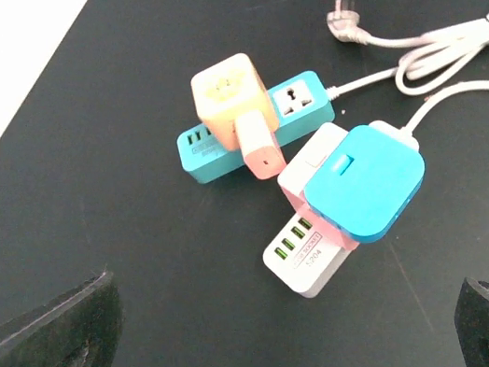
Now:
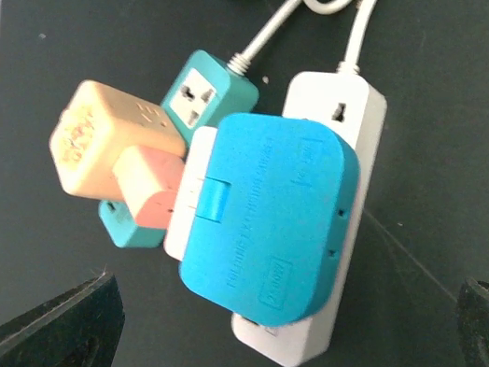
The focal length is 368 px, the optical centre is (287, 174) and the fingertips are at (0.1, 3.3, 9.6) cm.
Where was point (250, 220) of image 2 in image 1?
[362, 181]
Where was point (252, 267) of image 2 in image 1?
[356, 202]
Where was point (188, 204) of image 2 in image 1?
[305, 161]
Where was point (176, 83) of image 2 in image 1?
[285, 83]
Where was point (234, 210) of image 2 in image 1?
[353, 172]
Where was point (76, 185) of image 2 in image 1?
[210, 115]
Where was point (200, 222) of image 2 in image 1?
[324, 171]
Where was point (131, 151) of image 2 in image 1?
[258, 113]
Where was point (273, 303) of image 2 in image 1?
[364, 222]
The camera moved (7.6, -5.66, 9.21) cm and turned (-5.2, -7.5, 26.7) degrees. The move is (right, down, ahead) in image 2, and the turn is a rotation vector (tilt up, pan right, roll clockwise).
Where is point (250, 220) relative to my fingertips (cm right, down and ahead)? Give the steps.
Match in image 1: (362, 181)
Lens distortion: small
Without the rotation = (362, 181) rotated by (5.2, 7.5, -26.7) degrees = (400, 101)
Shift in x = 400 − 250 = 150 px
Pixels from centre = 400 − 287 = 113 px
Depth = (focal length × move right − pixels from centre × move ahead) ÷ shift = (368 × 7.6 − 113 × 9.21) ÷ 150 = (2796.8 − 1040.73) ÷ 150 = 1756.07 ÷ 150 = 11.7 cm
Right of the camera = (x − centre x) × depth ÷ focal length = (250 − 287) × 11.7 ÷ 368 = -1.2 cm
Down from the camera = (y − centre y) × depth ÷ focal length = (220 − 174) × 11.7 ÷ 368 = 1.5 cm
Offset = (right, down, depth) − fingertips = (-1.2, 1.5, 11.7) − (0.1, 3.3, 9.6) = (-1.3, -1.8, 2.1) cm
Between the fingers? no
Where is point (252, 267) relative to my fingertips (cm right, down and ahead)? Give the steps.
Match in image 1: (356, 202)
Lens distortion: small
Without the rotation = (356, 202) rotated by (5.2, 7.5, -26.7) degrees = (404, 124)
Shift in x = 404 − 252 = 152 px
Pixels from centre = 404 − 287 = 117 px
Depth = (focal length × move right − pixels from centre × move ahead) ÷ shift = (368 × 7.6 − 117 × 9.21) ÷ 152 = (2796.8 − 1077.57) ÷ 152 = 1719.23 ÷ 152 = 11.3 cm
Right of the camera = (x − centre x) × depth ÷ focal length = (252 − 287) × 11.3 ÷ 368 = -1.1 cm
Down from the camera = (y − centre y) × depth ÷ focal length = (267 − 174) × 11.3 ÷ 368 = 2.9 cm
Offset = (right, down, depth) − fingertips = (-1.1, 2.9, 11.3) − (0.1, 3.3, 9.6) = (-1.2, -0.4, 1.7) cm
Between the fingers? no
